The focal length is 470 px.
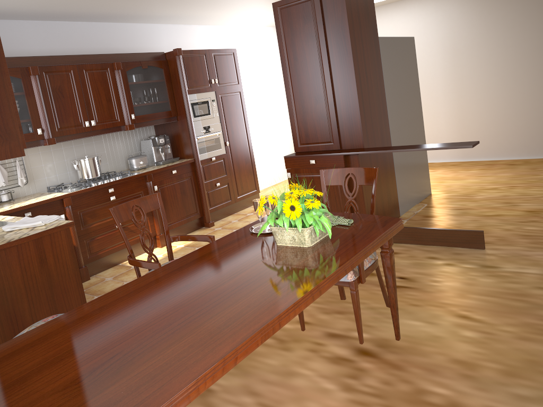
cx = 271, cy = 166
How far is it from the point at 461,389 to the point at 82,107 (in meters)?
3.84

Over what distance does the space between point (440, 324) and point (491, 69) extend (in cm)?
486

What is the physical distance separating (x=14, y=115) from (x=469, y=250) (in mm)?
3210

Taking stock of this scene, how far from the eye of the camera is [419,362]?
7.46 feet

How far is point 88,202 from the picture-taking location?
4305 mm

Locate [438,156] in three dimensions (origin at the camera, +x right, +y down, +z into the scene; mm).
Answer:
(2530, -143, 7088)

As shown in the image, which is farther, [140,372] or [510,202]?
[510,202]

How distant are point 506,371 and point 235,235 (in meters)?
1.37

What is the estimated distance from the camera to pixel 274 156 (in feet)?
24.4

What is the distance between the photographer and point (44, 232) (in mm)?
2722

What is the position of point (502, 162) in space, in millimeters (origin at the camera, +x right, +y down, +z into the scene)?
(3118, -41, 6329)

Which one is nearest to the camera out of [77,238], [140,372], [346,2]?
[140,372]

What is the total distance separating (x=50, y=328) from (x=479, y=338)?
6.62 ft

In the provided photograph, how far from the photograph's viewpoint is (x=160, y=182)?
4.96m

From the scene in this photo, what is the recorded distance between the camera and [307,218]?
185 cm

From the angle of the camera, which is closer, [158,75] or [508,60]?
[158,75]

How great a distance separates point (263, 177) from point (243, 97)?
1607mm

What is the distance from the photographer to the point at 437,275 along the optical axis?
3.20m

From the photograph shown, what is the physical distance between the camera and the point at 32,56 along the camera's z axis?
4.08 metres

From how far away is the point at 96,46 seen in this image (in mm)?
5062

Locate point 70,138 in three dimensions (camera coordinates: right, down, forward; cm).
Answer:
(-185, -26, 433)

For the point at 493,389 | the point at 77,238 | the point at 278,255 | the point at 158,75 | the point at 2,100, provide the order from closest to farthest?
1. the point at 278,255
2. the point at 493,389
3. the point at 2,100
4. the point at 77,238
5. the point at 158,75
